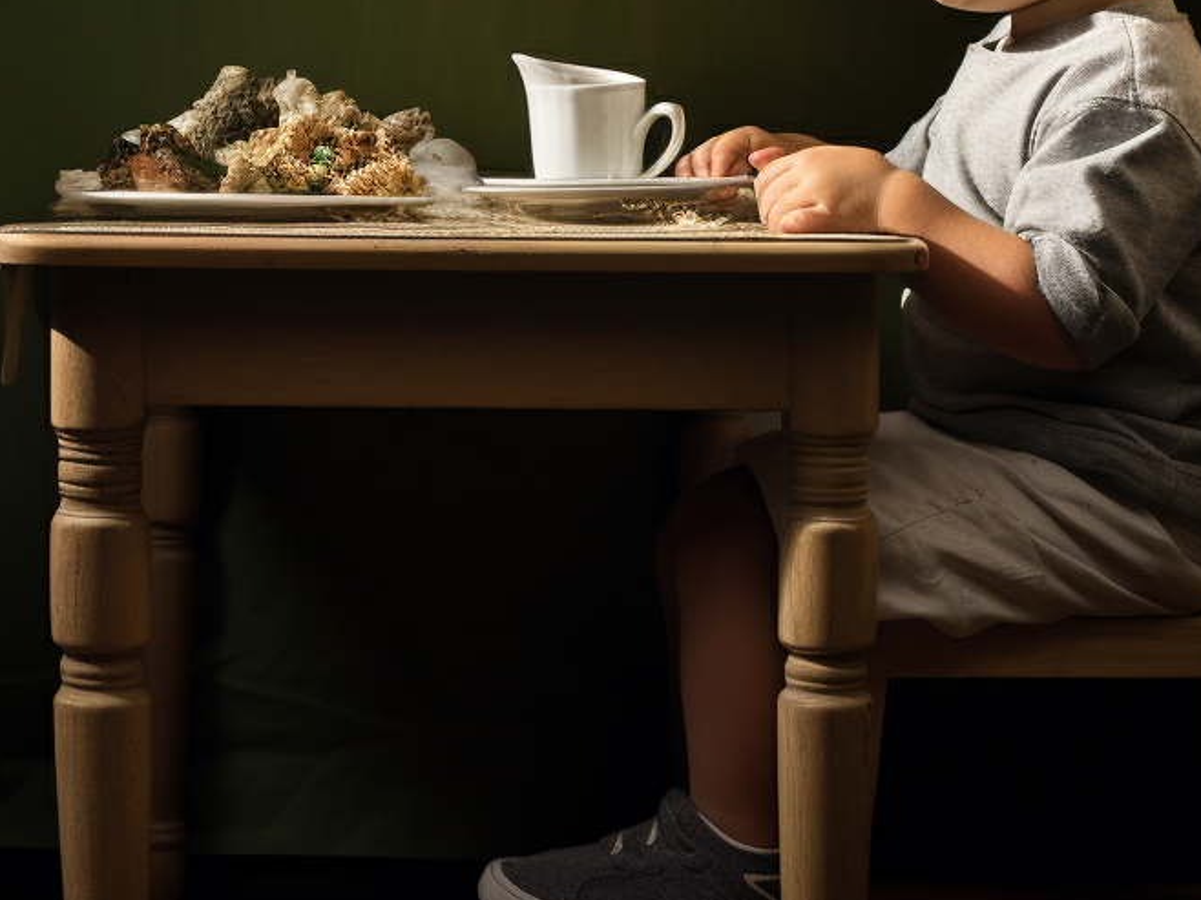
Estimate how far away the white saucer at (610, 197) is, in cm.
137.4
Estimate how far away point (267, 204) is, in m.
1.292
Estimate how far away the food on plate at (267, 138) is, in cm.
153.0
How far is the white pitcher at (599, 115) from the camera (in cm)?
151.7
